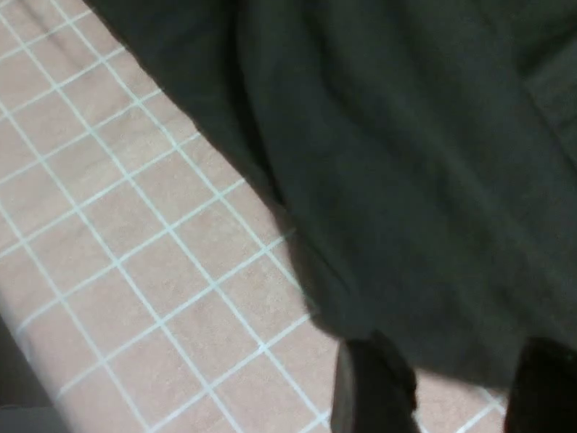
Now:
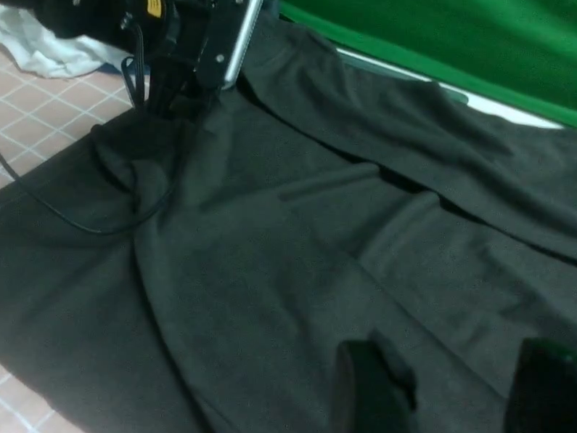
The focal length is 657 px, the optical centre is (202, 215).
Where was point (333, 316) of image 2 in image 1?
[520, 102]
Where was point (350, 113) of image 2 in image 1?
out of view
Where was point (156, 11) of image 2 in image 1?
out of view
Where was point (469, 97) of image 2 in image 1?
out of view
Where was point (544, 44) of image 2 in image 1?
out of view
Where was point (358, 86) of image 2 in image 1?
out of view
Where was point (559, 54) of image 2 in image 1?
out of view
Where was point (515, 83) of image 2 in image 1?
out of view
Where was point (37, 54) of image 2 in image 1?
out of view
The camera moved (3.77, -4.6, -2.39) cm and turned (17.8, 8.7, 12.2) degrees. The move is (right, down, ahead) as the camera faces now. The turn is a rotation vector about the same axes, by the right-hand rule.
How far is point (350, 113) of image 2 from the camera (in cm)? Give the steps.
Match in image 1: out of view, so can't triangulate
Estimated depth ≈ 66.9 cm
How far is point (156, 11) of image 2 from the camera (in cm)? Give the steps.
Match in image 1: out of view, so can't triangulate
Estimated depth ≈ 54.7 cm
